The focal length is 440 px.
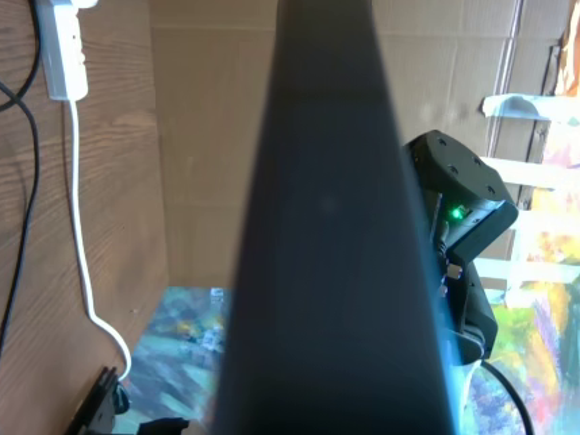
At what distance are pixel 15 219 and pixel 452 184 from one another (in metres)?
0.429

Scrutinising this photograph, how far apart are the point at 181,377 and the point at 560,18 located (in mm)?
1239

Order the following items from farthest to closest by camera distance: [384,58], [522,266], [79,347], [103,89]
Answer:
[522,266] > [384,58] > [103,89] > [79,347]

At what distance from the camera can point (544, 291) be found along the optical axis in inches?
44.22

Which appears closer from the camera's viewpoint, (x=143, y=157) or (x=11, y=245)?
(x=11, y=245)

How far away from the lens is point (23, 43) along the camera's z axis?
0.460 metres

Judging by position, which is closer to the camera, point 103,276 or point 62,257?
point 62,257

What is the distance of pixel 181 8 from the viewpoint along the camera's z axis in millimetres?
890

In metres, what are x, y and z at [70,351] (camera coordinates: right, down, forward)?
(-0.290, 0.178, 0.573)

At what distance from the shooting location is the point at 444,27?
920 mm

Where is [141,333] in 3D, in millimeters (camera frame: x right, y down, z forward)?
(-296, 231, 866)

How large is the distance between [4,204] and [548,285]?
3.883 ft

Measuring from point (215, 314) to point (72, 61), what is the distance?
29.71 inches

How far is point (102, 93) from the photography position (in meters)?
0.659

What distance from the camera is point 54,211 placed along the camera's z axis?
52.9cm

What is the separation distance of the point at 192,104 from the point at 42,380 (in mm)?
623

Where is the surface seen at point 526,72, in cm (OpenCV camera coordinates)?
(50.9, -31.3, 95.0)

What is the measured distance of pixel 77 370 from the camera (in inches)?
23.25

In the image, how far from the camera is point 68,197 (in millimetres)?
564

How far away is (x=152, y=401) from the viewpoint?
1.200m

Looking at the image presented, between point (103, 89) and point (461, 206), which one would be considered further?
point (103, 89)

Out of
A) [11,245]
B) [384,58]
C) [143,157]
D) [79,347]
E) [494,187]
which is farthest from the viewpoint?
[384,58]

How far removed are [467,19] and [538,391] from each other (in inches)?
39.56
